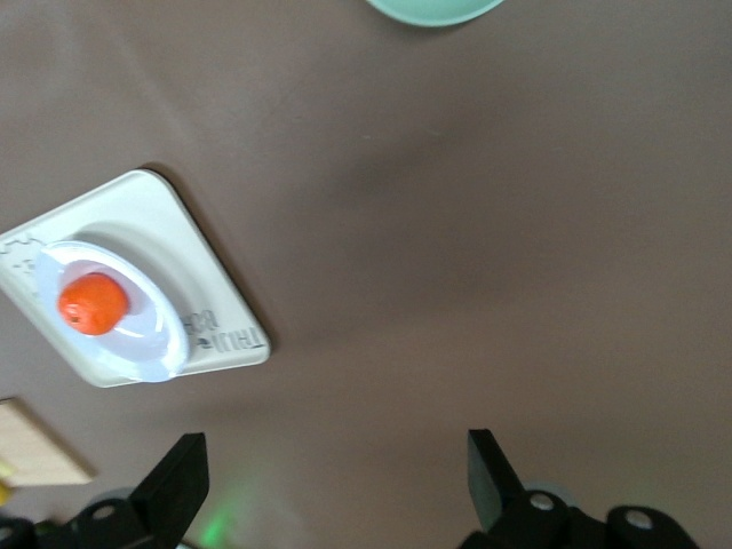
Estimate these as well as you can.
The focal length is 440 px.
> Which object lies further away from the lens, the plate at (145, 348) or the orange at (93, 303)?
The plate, it's more distant.
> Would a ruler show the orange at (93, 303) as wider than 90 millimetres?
no
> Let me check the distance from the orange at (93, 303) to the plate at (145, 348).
Somewhere around 12.0 centimetres.
